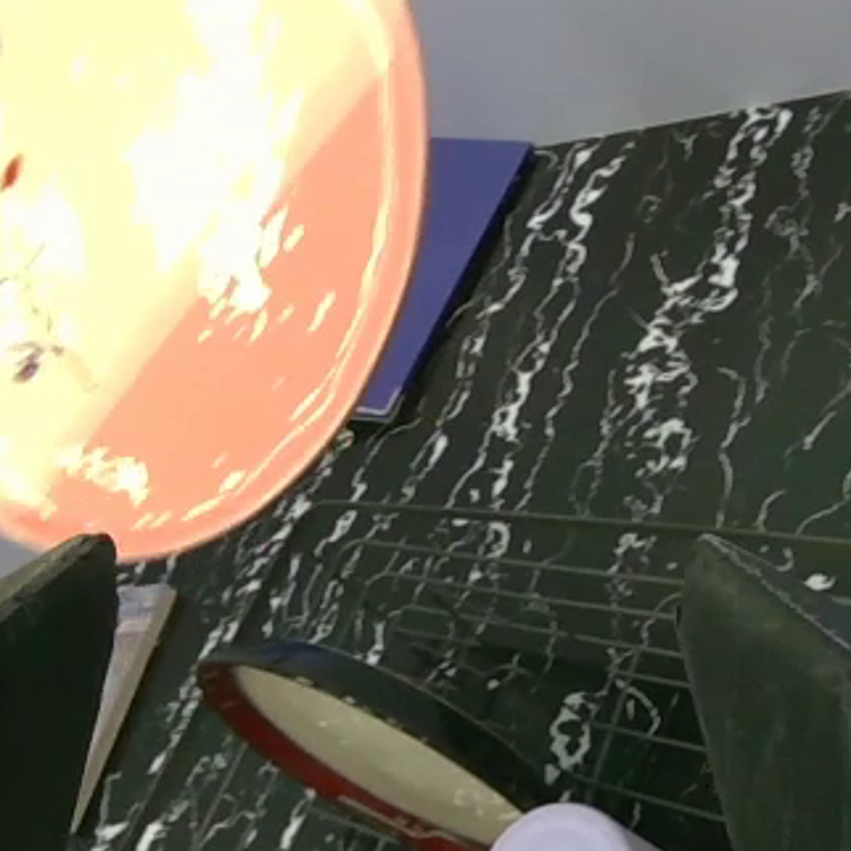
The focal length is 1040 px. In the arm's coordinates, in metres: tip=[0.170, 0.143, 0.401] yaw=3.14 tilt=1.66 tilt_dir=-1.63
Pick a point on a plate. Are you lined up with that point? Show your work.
Plate: pixel (133, 257)
Where the gripper would land if lowered straight down: below the image
Offset right in the image: about -0.084 m
Offset up in the image: about 0.143 m
Image right, in the arm's axes = (cos(yaw), sin(yaw)) = (cos(3.14), sin(3.14)) = (-1.000, 0.002)
Image up, in the arm's axes = (-sin(yaw), cos(yaw)) = (-0.002, -1.000)
Move = offset right * image right + offset up * image up = -0.084 * (-1.000, 0.002) + 0.143 * (-0.002, -1.000) = (0.084, -0.143) m
Target = tip + move = (0.170, 0.143) + (0.084, -0.143) = (0.254, 0.000) m
Length of the move = sqrt(0.084^2 + (-0.143)^2) = 0.166 m
Lined up (within 0.02 m)? 0.166 >= 0.02, so no
